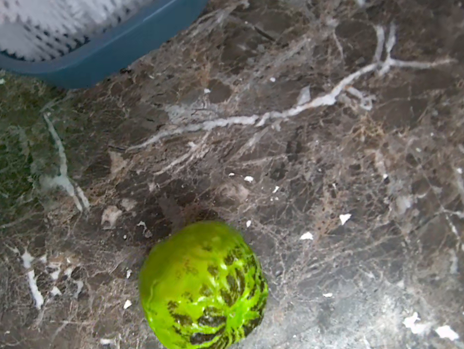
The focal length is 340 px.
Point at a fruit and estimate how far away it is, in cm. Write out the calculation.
Location: (202, 283)
Edge pixels: (148, 322), (256, 257)
Apparent size = √((256 − 148)² + (322 − 257)²) = 126 px
True size ≈ 6.5 cm
Distance = focal length × true size / apparent size = 340 × 6.5 / 126 = 17.5 cm
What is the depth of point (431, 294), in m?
0.229
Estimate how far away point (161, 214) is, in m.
0.237
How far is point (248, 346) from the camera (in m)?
0.234
